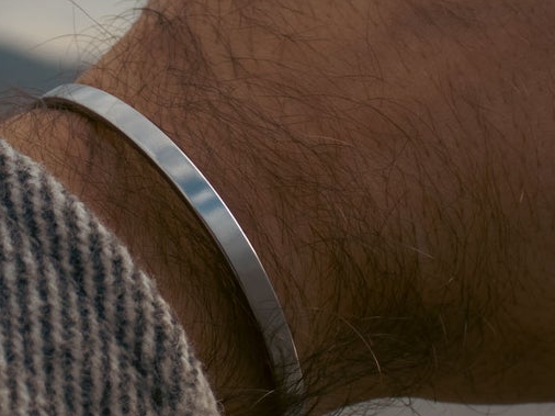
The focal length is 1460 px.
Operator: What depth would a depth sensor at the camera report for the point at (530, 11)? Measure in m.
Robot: 0.262
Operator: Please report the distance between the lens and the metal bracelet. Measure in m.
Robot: 0.226
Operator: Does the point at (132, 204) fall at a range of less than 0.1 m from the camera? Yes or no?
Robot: no
